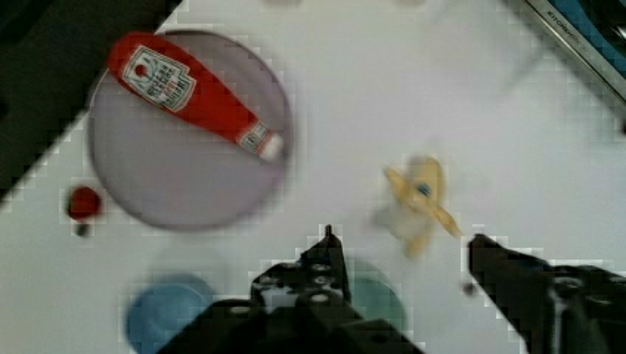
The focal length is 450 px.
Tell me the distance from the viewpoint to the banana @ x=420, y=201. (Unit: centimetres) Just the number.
57.1
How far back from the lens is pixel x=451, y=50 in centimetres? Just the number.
57.6
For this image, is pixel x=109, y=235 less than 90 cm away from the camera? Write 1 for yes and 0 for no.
1
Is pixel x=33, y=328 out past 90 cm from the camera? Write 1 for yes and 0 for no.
0
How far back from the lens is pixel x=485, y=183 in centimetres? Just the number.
57.2
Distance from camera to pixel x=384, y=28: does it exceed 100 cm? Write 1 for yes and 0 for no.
0
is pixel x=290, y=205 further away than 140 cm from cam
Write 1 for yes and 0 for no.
0
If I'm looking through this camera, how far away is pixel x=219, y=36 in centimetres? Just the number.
57.4
